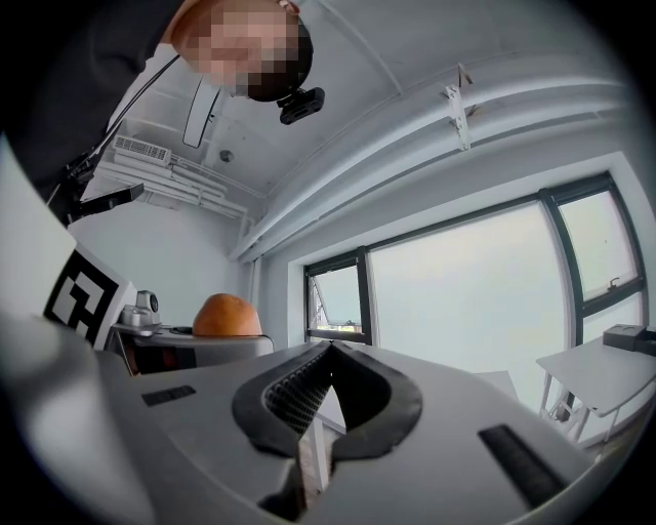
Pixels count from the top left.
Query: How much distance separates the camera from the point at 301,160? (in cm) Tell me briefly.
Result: Seen from the camera, the point at 301,160 lies at a depth of 200.4cm.
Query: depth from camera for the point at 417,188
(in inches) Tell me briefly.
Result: From the lens, the point at 417,188 is about 38.2in away.
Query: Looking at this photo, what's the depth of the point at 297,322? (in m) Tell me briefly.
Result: The z-distance from the camera to the point at 297,322 is 1.807m.
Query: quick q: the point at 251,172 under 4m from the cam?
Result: Yes.
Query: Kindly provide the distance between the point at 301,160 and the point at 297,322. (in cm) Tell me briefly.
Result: Going straight from the point at 301,160 to the point at 297,322 covers 222.9cm.
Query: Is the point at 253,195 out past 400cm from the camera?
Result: No.
